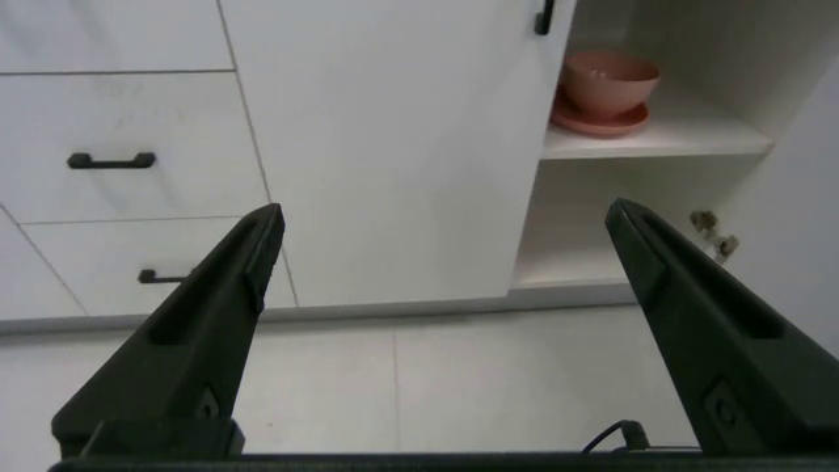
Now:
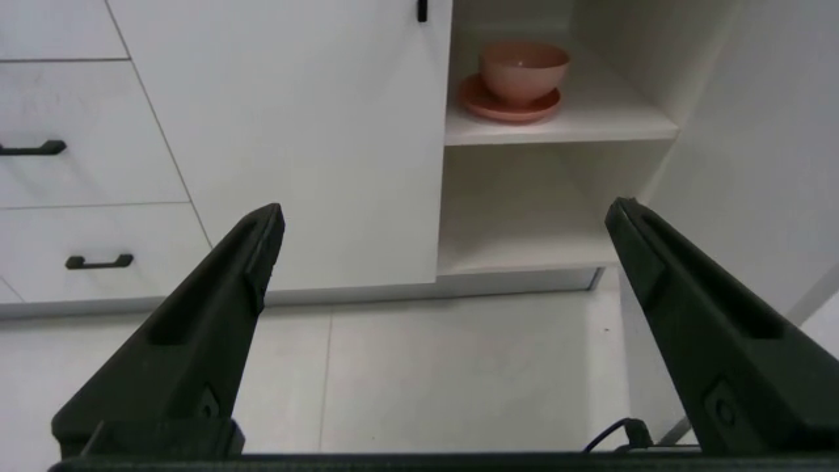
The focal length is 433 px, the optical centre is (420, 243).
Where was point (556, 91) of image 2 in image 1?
[642, 105]
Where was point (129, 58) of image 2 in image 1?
[234, 69]
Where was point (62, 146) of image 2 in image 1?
[152, 158]
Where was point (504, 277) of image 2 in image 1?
[568, 290]
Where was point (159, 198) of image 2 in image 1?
[242, 211]
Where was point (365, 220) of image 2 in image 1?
[447, 235]
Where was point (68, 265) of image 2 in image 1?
[140, 279]
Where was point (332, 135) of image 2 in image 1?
[429, 149]
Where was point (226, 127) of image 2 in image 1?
[322, 140]
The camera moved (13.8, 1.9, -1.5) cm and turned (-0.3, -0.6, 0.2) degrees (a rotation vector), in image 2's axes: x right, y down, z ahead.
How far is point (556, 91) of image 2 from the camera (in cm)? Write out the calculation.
Same point in image 1: (642, 105)
Lens distortion: small
With the camera's turn undone = (642, 105) rotated by (0.3, 0.6, -0.2) degrees = (648, 101)
Disparity in x = 648 − 556 = 92 px
Pixels from centre = 648 − 420 = 228 px
Depth = (focal length × move right − pixels from centre × move ahead) / disparity = (433 × 13.8 − 228 × (-1.5)) / 92 = (5975.4 − (-342)) / 92 = 6317.4 / 92 = 68.7 cm
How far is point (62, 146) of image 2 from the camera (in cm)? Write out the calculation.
Same point in image 1: (152, 158)
Lens distortion: small
With the camera's turn undone = (152, 158) rotated by (0.3, 0.6, -0.2) degrees = (158, 157)
Disparity in x = 158 − 62 = 96 px
Pixels from centre = 158 − 420 = -262 px
Depth = (focal length × move right − pixels from centre × move ahead) / disparity = (433 × 13.8 − (-262) × (-1.5)) / 96 = (5975.4 − 393) / 96 = 5582.4 / 96 = 58.1 cm
